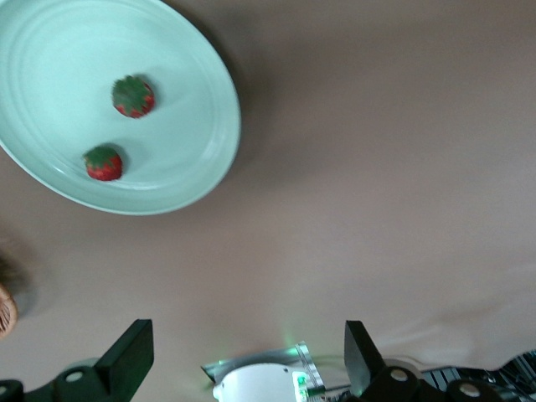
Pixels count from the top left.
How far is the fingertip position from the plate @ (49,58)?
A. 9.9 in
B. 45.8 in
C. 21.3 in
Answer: A.
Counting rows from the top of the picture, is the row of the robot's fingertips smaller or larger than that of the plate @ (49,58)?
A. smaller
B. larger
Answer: B.
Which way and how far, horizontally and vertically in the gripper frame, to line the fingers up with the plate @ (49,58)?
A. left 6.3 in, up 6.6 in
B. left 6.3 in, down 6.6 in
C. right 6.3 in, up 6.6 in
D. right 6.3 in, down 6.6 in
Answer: A.
